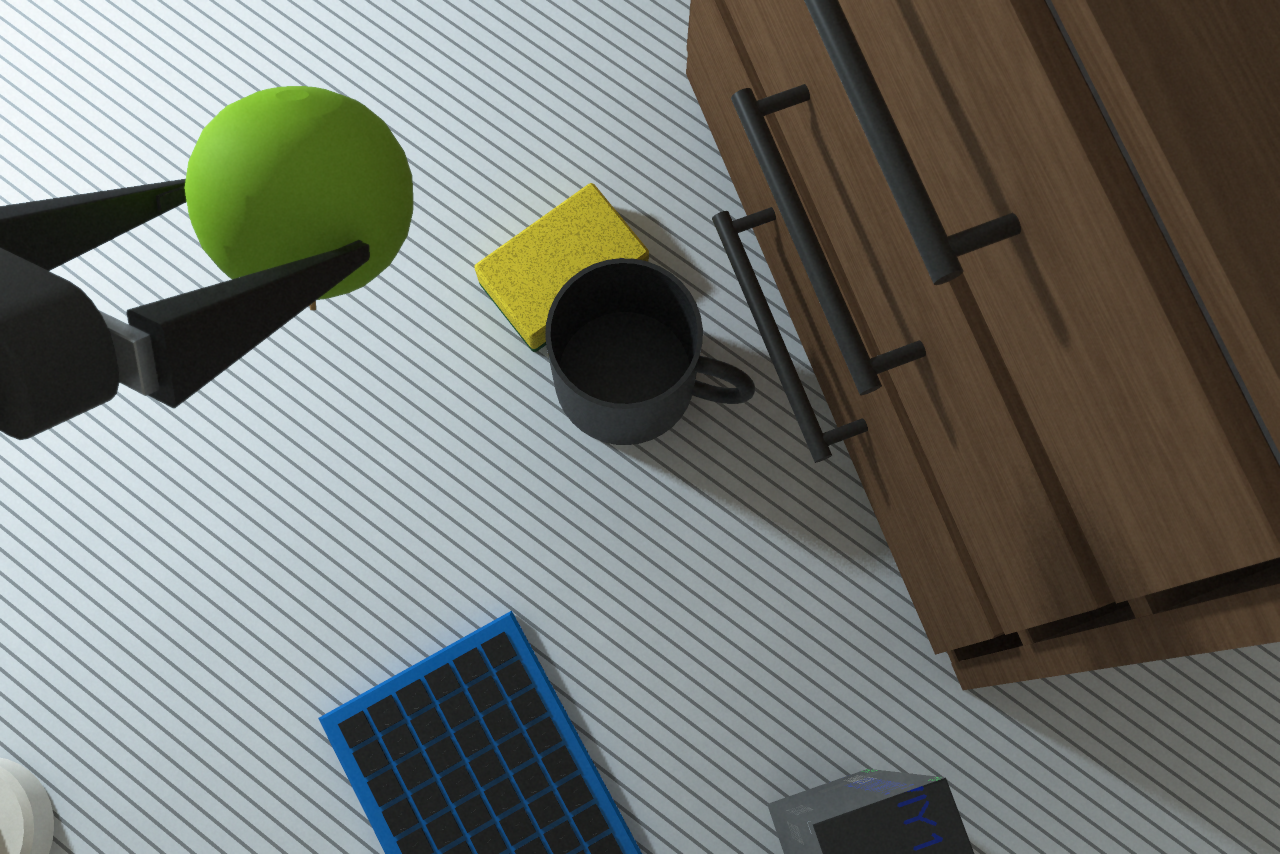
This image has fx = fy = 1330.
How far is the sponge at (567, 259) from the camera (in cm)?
84.3
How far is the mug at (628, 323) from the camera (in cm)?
82.5
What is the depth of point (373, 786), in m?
0.774
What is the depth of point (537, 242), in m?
0.837
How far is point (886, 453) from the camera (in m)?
0.736
